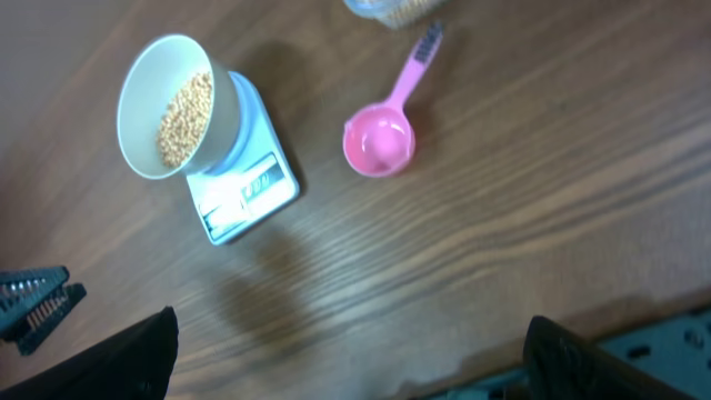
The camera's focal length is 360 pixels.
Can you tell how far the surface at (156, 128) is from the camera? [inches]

19 inches

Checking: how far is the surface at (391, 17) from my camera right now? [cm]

36 centimetres

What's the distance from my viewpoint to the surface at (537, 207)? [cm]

32 centimetres

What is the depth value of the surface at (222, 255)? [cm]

49 centimetres

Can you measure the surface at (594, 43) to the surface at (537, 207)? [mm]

151 millimetres

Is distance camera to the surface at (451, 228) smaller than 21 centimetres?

no

